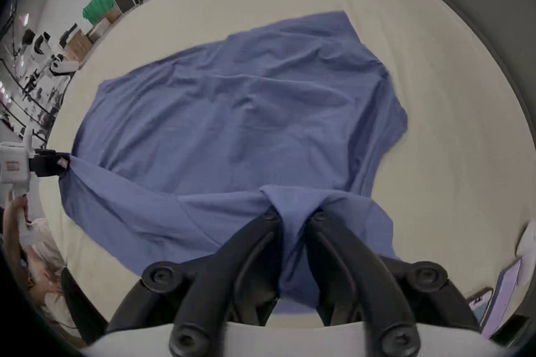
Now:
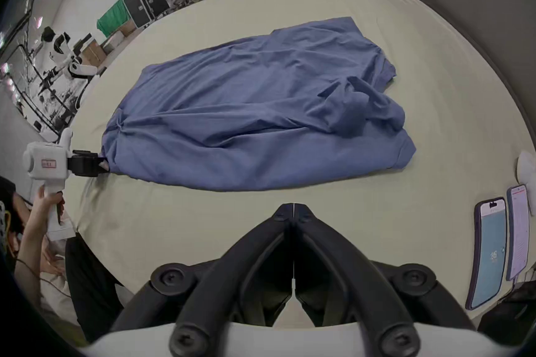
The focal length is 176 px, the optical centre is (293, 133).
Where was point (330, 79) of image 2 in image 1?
[300, 136]
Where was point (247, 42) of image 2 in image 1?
[195, 54]
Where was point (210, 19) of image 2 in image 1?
[174, 13]
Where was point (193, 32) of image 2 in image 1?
[152, 32]
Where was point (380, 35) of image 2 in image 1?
[385, 42]
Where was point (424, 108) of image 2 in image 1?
[436, 185]
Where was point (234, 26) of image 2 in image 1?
[193, 24]
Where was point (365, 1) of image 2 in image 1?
out of view
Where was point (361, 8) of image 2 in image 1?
out of view
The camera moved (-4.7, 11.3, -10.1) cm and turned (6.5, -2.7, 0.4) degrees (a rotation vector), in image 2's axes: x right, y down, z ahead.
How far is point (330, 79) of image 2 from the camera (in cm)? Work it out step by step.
Same point in image 1: (300, 136)
Lens distortion: small
Without the rotation = (300, 136) rotated by (-6.5, 2.7, -0.4) degrees = (309, 156)
Disparity in y = 156 - 79 = 77 px
Pixels from centre = 156 - 133 = 23 px
Depth = (focal length * move down - pixels from centre * move ahead) / disparity = (176 * 11.3 - 23 * (-10.1)) / 77 = (1988.8 - (-232.3)) / 77 = 2221.1 / 77 = 28.8 cm
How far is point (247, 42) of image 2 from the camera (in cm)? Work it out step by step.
Same point in image 1: (195, 54)
Lens distortion: too large to triangulate
Estimated depth ≈ 37.6 cm
